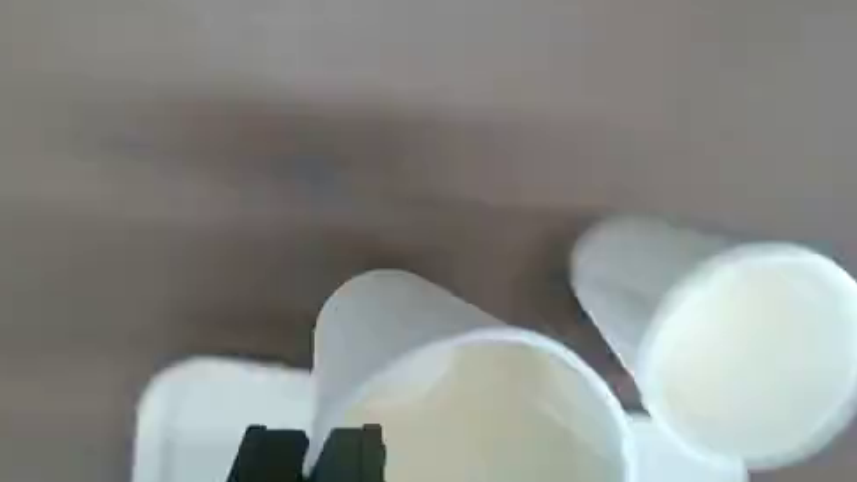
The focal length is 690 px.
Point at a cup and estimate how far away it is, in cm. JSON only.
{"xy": [746, 341], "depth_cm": 27.2}
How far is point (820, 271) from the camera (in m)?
0.220
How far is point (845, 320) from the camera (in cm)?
22.5
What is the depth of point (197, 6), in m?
0.287
